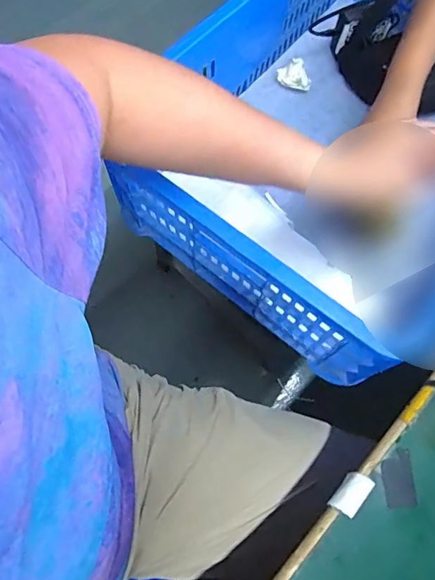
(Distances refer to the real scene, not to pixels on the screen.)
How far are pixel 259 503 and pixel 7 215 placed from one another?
0.385 meters

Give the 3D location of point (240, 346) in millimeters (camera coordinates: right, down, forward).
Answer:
(59, 145, 1130)

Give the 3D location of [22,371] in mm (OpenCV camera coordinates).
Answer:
(-83, 35, 186)

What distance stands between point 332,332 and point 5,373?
13.77 inches

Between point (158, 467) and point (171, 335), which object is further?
point (171, 335)

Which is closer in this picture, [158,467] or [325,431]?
[158,467]

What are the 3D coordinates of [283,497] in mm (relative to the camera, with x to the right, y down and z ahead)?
(65, 204, 440)

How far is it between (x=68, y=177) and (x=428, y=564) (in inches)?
13.15

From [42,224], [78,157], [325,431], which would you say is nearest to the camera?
[42,224]

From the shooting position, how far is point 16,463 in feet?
0.600

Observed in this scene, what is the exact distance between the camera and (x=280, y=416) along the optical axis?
0.511 m

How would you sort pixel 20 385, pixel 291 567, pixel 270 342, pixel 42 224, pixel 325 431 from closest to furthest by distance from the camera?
pixel 20 385, pixel 42 224, pixel 291 567, pixel 325 431, pixel 270 342

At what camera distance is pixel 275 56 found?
701 millimetres

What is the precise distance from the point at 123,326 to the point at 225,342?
0.277m

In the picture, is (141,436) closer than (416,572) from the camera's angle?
No

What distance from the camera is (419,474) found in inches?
12.53

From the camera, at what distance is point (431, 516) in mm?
309

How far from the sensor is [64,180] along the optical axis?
0.235 meters

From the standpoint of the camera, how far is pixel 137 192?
514mm

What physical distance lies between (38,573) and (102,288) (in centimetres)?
97.5

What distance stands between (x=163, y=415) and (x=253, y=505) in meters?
0.127

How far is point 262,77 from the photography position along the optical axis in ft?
2.291

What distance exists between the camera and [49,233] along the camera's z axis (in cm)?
21.4
